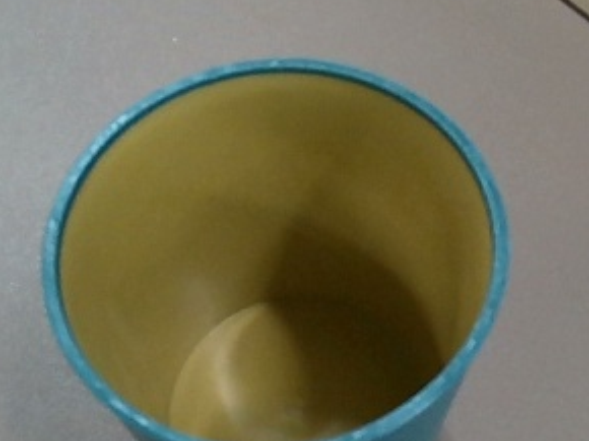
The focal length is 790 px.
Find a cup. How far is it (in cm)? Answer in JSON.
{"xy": [275, 246], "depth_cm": 20.6}
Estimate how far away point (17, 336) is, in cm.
23.5
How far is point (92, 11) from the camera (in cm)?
30.6
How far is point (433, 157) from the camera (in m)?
0.16
